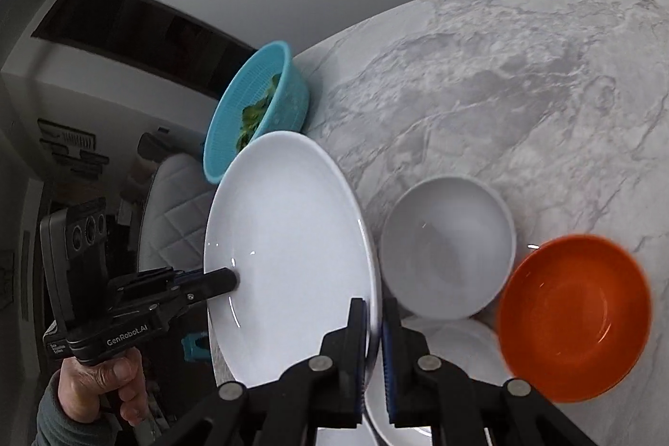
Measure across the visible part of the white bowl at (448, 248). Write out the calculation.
True size ~ 10.9 cm
Edge pixels: (447, 175), (447, 319)
Apparent size = 319 - 175 = 144 px
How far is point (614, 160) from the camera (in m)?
0.17
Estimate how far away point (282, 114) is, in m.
0.36
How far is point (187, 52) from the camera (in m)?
2.52
